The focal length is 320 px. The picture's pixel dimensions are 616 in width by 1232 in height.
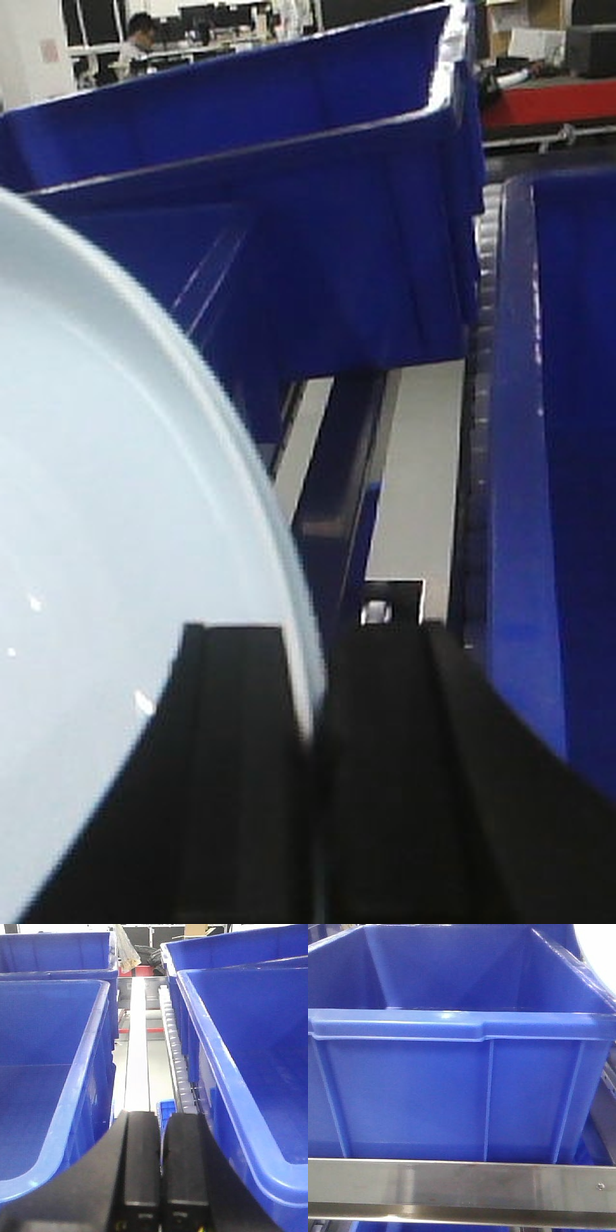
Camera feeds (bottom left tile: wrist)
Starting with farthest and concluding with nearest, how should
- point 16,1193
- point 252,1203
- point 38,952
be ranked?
point 38,952, point 16,1193, point 252,1203

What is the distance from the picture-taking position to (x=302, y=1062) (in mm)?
612

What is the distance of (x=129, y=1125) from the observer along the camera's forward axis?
0.109 meters

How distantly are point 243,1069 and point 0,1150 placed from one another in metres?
0.428

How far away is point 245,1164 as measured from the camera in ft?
0.767

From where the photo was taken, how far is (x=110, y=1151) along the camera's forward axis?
0.303ft

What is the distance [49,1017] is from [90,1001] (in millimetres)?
81

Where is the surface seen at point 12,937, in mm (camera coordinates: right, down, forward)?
(-422, -421, 941)

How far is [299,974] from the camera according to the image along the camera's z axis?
576mm

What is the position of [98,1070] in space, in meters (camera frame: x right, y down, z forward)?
(-0.071, -0.010, 0.407)

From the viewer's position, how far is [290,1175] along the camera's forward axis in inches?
7.22

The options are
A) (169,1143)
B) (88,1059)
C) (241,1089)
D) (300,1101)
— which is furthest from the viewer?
(300,1101)

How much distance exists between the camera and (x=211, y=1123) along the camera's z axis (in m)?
0.357

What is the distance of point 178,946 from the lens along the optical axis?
2.943ft

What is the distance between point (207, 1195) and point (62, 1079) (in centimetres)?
53.0

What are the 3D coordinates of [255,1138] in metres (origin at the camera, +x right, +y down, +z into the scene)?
(0.066, 0.039, 0.208)

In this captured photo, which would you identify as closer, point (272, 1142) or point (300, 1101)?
point (272, 1142)

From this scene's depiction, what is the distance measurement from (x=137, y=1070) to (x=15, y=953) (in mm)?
651

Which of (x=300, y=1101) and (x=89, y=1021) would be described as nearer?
(x=89, y=1021)

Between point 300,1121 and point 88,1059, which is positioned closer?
point 88,1059

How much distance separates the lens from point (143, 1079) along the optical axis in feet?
1.888

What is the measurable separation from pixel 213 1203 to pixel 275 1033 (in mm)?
619
